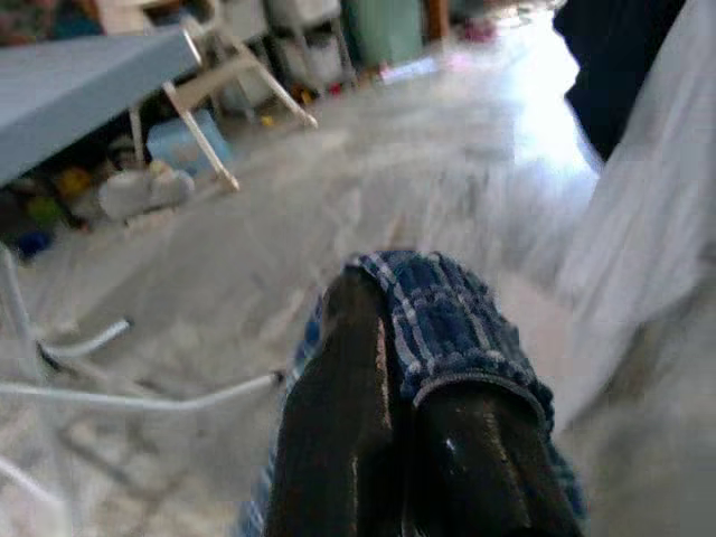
depth reading for the spot at pixel x=33, y=113	42.9 centimeters
Euclidean the spot at pixel x=237, y=368–the spot at pixel x=597, y=371	77.7 centimeters
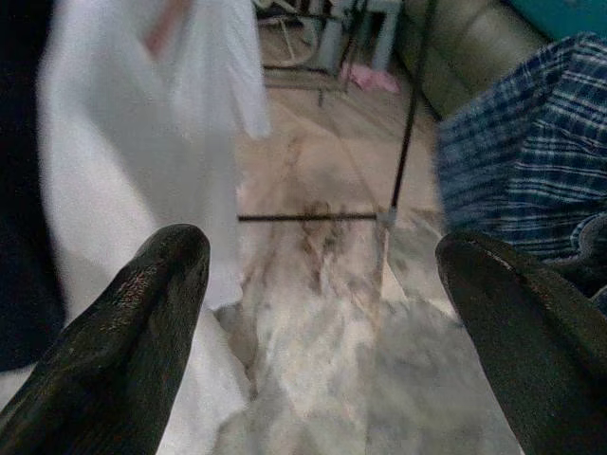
depth reading for the spot at pixel x=363, y=260	100.5 centimeters
Euclidean the spot at pixel x=490, y=171–the spot at pixel x=149, y=436	41.3 centimeters
